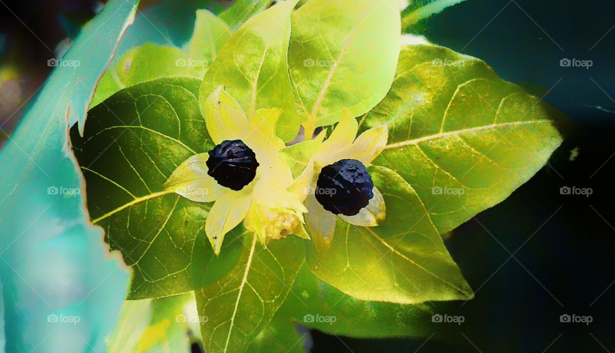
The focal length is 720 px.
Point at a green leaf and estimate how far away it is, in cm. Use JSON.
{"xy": [140, 178], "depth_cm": 10.3}
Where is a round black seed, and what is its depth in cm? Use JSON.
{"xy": [344, 187], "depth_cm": 9.5}
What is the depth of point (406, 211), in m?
0.102
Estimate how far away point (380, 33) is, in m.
0.103
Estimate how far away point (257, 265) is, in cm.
10.3
